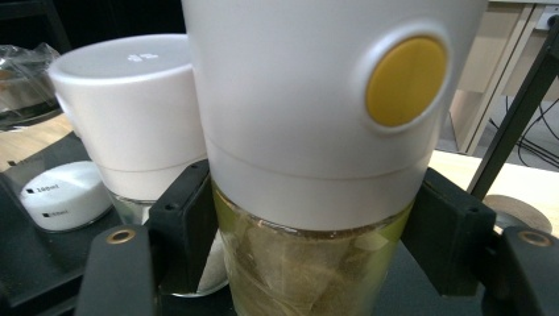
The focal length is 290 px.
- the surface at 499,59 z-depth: 117 centimeters
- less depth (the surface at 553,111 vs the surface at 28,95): the surface at 28,95
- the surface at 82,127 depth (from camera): 9 centimeters
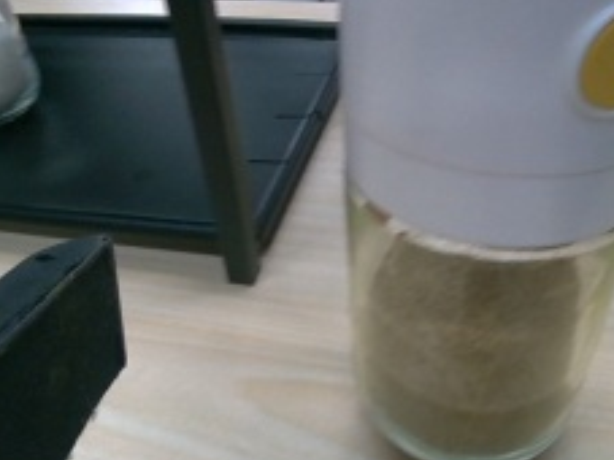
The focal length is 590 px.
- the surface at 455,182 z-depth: 9 centimeters
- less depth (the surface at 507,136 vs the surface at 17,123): the surface at 507,136
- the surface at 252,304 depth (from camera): 21 centimeters
